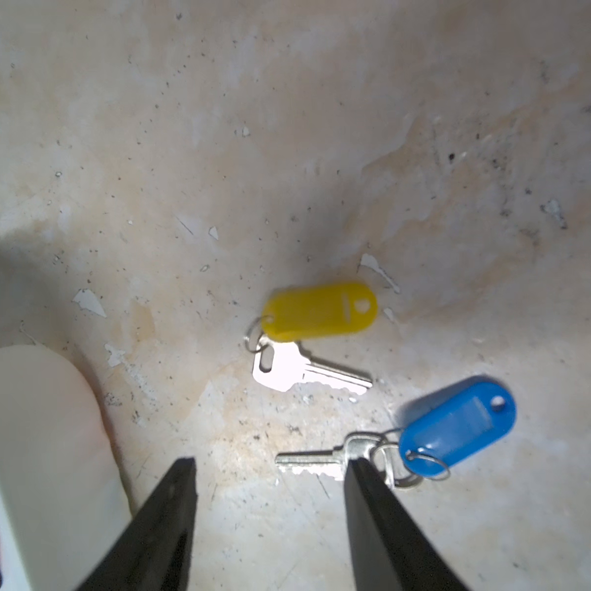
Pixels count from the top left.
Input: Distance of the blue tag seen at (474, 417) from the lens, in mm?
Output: Depth: 131 mm.
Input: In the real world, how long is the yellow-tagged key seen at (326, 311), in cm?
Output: I make the yellow-tagged key seen at (326, 311) about 4.9 cm.
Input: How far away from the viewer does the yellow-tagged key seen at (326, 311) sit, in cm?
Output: About 13.9 cm from the camera.
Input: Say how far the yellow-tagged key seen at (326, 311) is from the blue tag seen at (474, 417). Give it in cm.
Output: roughly 6.9 cm
